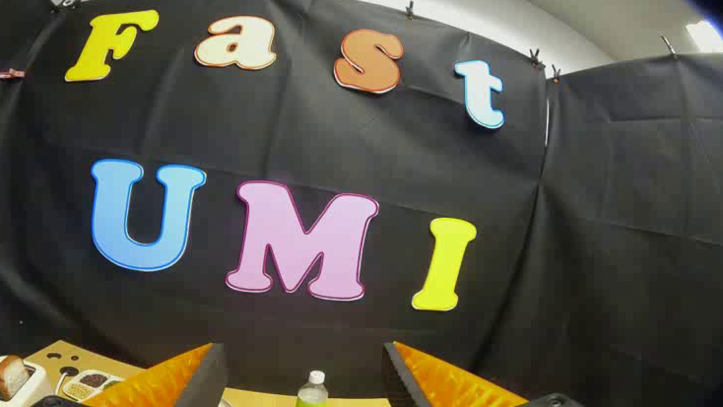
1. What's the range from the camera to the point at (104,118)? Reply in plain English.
The range from the camera to the point at (104,118) is 0.653 m.
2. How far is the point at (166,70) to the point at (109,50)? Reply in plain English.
The straight-line distance between the point at (166,70) and the point at (109,50) is 0.267 m.
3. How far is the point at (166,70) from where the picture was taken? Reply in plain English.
The z-distance from the camera to the point at (166,70) is 0.698 m.
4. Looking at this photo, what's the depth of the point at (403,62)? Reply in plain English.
As far as I can tell, the point at (403,62) is 0.863 m from the camera.
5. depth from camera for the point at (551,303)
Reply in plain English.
The point at (551,303) lies at roughly 0.871 m from the camera.
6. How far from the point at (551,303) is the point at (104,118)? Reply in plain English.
distance from the point at (104,118) to the point at (551,303) is roughly 1.480 m
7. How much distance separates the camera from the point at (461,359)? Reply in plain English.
The camera sees the point at (461,359) at a depth of 0.897 m.
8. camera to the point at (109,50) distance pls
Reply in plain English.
The camera sees the point at (109,50) at a depth of 0.657 m.
